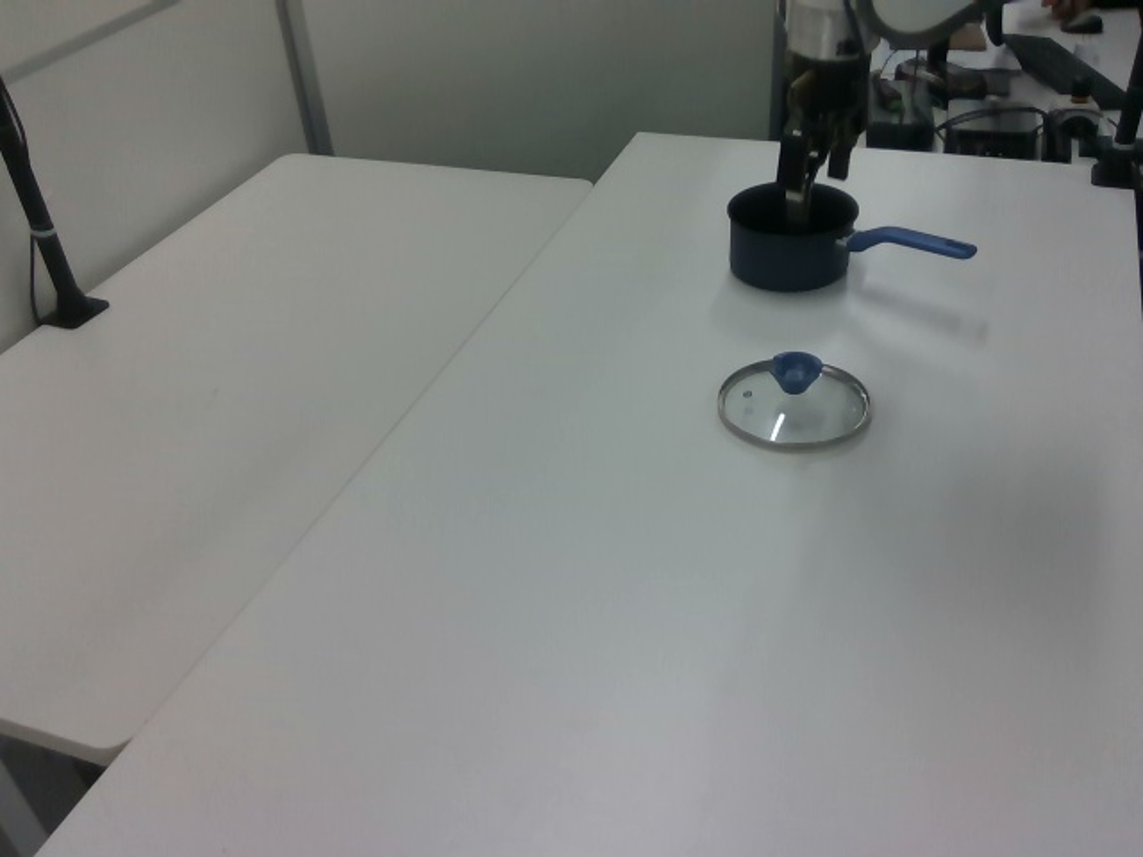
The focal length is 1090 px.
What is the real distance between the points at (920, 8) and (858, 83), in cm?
17.8
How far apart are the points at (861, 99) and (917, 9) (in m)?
0.195
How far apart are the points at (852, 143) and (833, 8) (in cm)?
19.5
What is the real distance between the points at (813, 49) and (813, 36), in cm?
1.2
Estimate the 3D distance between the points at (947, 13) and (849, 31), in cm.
14.2
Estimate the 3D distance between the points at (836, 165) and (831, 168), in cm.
0.8
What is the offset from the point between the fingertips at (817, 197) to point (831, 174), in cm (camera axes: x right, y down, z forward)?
2.1, -3.0, 2.5
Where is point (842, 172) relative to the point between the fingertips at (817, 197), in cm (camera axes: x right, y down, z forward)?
3.0, -3.0, 1.5
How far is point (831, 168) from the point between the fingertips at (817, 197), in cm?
4.6
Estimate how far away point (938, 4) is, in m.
0.856
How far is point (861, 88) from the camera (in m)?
1.047
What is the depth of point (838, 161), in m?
1.169
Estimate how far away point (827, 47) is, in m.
1.004
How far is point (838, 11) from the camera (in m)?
0.981
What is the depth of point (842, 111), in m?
1.052
